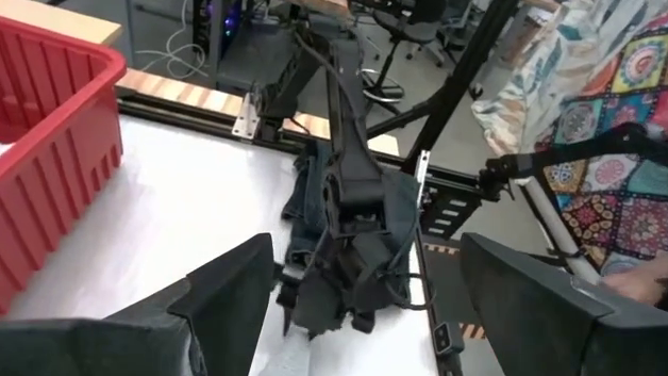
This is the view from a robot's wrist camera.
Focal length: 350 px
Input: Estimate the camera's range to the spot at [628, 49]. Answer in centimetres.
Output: ~214.9 centimetres
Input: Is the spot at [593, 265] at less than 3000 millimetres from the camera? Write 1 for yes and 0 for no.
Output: 1
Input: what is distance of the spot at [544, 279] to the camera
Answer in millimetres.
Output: ~72 millimetres
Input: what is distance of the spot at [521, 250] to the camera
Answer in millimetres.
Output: ~2158 millimetres
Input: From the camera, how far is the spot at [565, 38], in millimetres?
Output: ~2803 millimetres
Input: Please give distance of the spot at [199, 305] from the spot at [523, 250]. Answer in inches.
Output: ~96.7 inches
